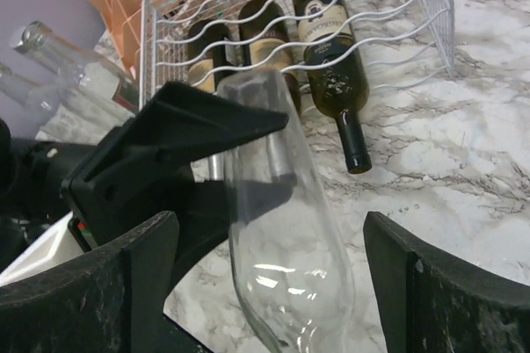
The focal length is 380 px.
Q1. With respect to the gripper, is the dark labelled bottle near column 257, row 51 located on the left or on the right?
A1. Left.

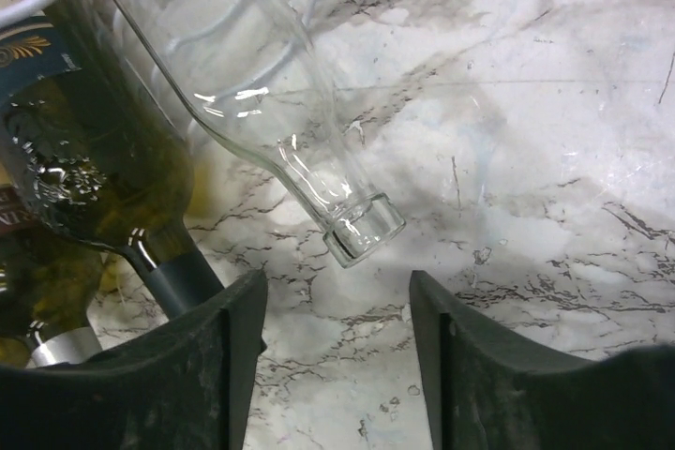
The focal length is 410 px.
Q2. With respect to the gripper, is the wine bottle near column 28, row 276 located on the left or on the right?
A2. Left.

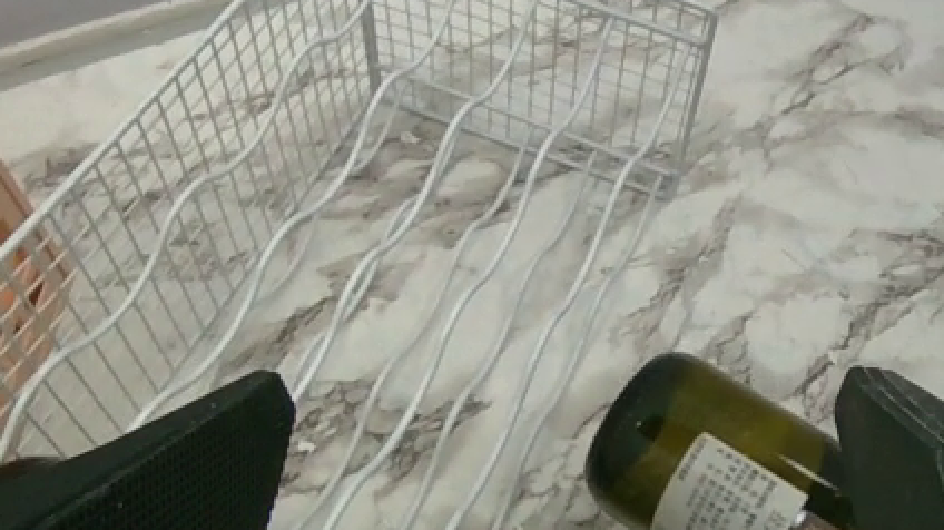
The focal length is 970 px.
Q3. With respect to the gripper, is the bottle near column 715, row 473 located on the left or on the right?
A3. Right.

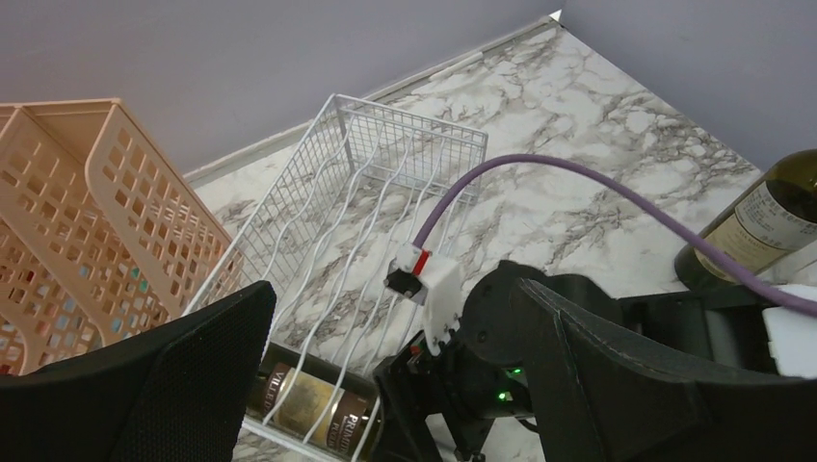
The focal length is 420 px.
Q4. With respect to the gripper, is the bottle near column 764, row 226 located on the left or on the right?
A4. Right.

